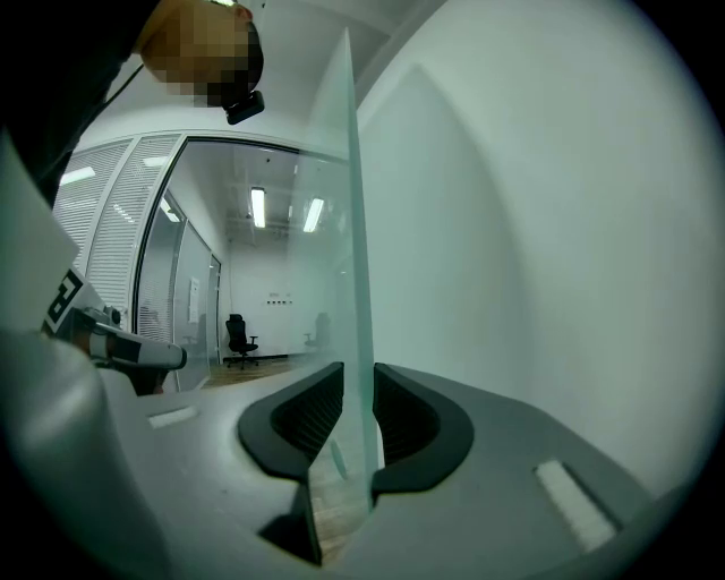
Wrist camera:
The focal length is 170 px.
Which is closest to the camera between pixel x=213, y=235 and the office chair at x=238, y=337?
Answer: pixel x=213, y=235
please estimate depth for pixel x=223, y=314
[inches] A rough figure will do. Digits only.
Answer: 111
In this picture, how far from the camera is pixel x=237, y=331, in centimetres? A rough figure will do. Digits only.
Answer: 275
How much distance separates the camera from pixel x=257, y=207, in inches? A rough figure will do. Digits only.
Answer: 82
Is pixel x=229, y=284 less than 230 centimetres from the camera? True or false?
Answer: false
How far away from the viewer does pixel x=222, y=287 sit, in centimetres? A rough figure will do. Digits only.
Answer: 288
